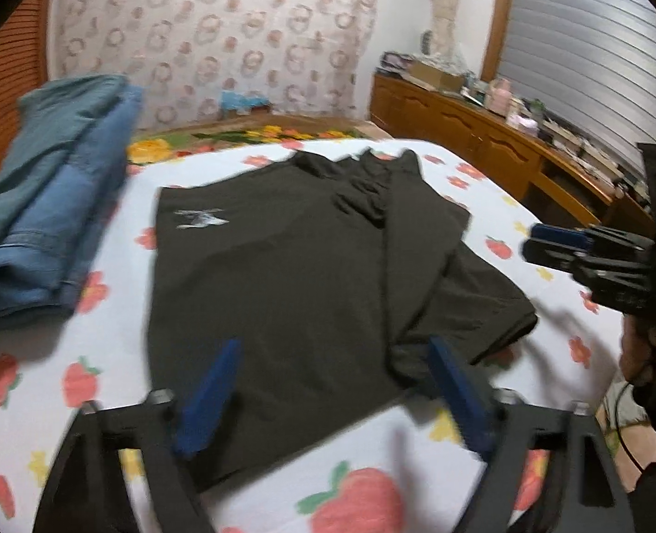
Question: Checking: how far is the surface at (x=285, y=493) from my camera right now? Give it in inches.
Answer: 3.9

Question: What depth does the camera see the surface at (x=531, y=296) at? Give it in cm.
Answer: 21.1

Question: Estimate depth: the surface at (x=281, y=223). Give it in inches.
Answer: 8.9

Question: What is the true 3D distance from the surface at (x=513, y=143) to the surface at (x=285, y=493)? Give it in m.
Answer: 1.506

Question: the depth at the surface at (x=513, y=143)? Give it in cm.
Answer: 107.5

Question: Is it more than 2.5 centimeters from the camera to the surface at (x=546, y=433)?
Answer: Yes

